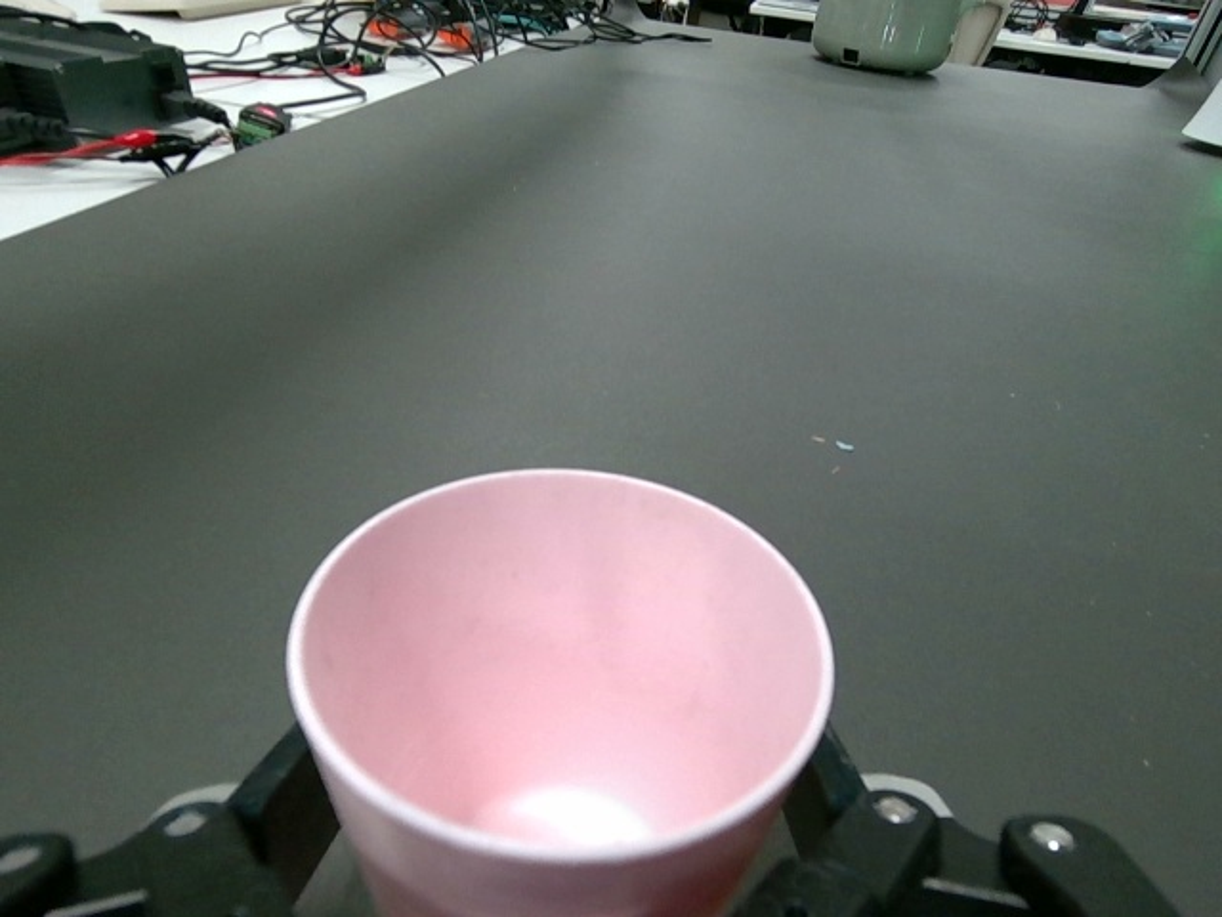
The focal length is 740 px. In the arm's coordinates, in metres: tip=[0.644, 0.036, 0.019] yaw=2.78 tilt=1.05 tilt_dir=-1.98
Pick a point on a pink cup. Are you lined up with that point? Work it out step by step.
Pink cup: pixel (562, 673)
Spot straight below the gripper: (570, 746)
Error right in the picture ≈ -0.003 m
Error up in the picture ≈ 0.003 m
Picture right, in the arm's axes = (cos(yaw), sin(yaw)) = (cos(2.78), sin(2.78)) = (-0.935, 0.354)
Picture up, in the arm's axes = (-sin(yaw), cos(yaw)) = (-0.354, -0.935)
Move = error right * picture right + error up * picture up = -0.003 * (-0.935, 0.354) + 0.003 * (-0.354, -0.935) = (0.002, -0.004) m
Target = tip + move = (0.644, 0.036) + (0.002, -0.004) = (0.646, 0.032) m
Distance to move = sqrt(0.002^2 + (-0.004)^2) = 0.004 m
Lined up (within 0.02 m)? 0.004 < 0.02, so yes
